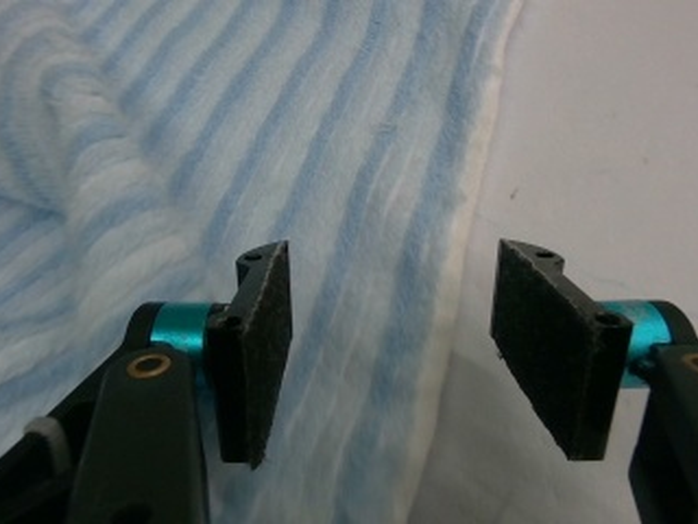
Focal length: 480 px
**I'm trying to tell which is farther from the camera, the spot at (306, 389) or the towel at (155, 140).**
The towel at (155, 140)

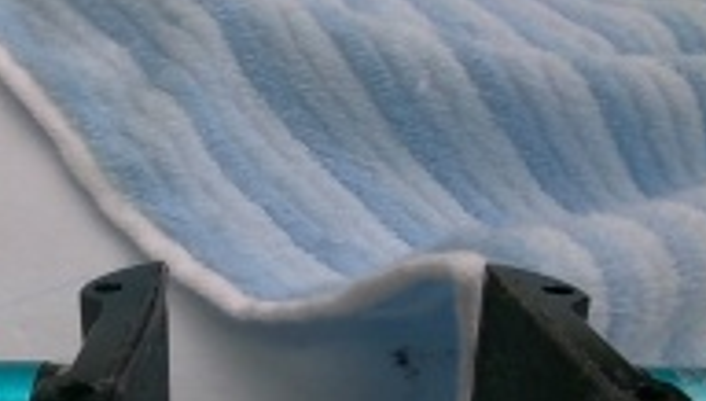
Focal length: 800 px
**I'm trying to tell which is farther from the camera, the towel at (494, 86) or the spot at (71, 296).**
The towel at (494, 86)

